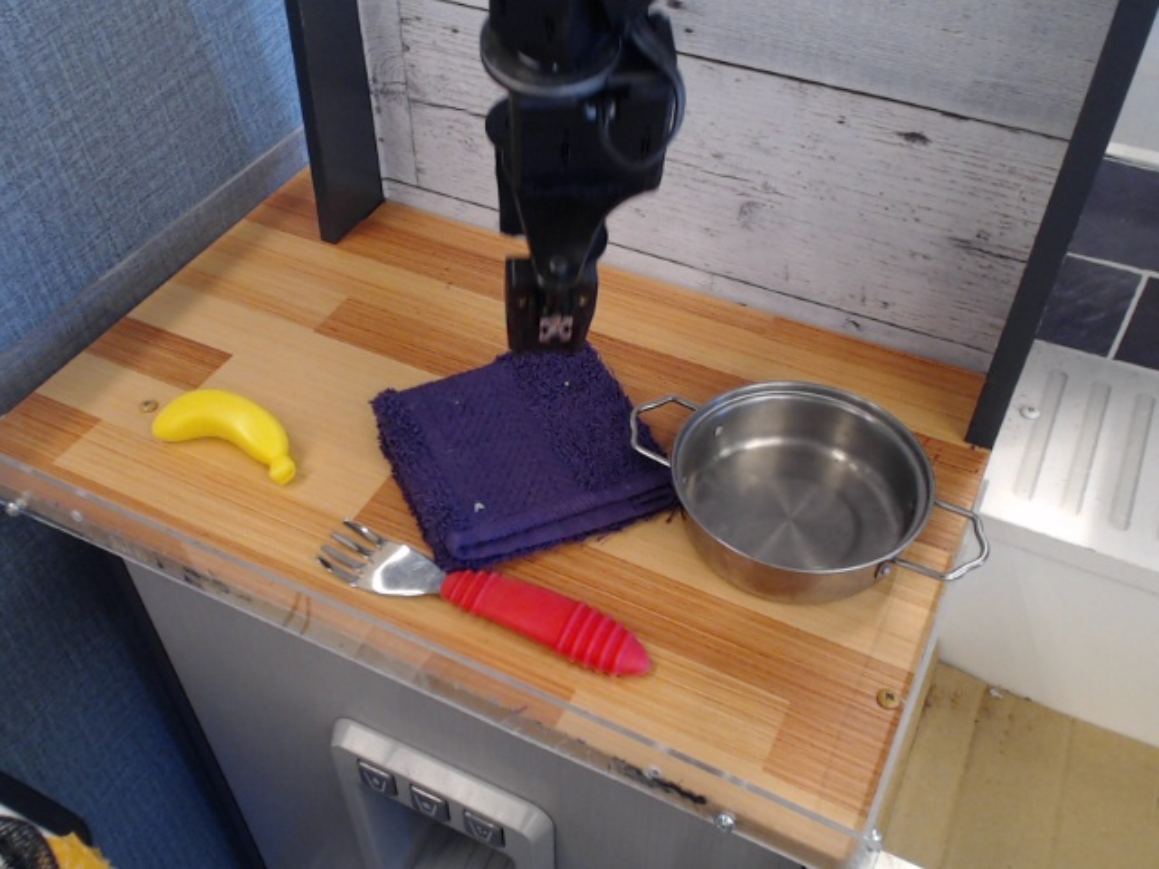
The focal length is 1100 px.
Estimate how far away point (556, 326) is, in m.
0.343
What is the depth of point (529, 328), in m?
0.375
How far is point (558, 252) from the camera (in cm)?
32.9
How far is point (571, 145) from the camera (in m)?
0.324
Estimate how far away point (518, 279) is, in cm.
34.1
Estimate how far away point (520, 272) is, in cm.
34.3
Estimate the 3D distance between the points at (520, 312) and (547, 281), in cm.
2.9
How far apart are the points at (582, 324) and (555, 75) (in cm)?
8.6
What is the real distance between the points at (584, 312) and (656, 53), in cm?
8.3
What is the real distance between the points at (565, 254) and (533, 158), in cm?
3.0
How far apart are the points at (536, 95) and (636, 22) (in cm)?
3.2
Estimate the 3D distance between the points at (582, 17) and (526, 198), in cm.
6.8
